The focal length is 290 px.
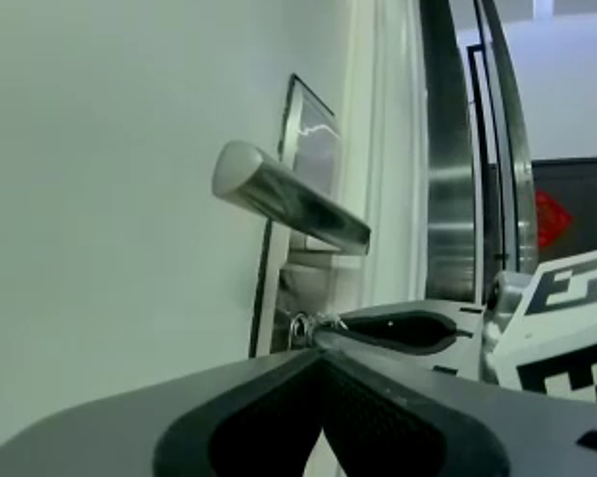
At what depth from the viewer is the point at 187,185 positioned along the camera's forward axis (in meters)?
0.148

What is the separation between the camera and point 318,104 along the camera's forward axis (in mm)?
244

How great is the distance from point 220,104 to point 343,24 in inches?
9.28

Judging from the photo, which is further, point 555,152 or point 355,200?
point 555,152

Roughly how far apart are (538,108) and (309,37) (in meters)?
2.970

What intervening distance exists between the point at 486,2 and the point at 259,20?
0.891 meters

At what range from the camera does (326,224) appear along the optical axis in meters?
0.141

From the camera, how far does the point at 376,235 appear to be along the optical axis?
0.272 meters

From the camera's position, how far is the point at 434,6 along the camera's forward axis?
2.149 ft

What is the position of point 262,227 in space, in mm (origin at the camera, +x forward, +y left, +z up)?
(197, 24, 7)

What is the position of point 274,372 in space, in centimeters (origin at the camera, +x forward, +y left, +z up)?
(9.2, 0.8, -4.4)

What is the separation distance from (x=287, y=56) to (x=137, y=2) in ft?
0.421

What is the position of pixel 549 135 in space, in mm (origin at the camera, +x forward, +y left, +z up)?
(1986, -2244, 884)

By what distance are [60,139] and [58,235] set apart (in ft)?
0.127

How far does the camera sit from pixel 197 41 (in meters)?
0.143

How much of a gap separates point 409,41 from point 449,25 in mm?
494

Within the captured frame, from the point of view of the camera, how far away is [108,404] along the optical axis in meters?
0.067

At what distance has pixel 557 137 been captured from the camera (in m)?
1.961

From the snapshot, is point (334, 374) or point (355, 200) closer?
point (334, 374)

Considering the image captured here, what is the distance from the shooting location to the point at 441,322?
0.559 feet

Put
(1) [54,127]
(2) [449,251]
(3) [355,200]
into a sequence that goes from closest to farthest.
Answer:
(1) [54,127]
(3) [355,200]
(2) [449,251]

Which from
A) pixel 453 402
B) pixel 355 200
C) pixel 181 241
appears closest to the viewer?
pixel 453 402
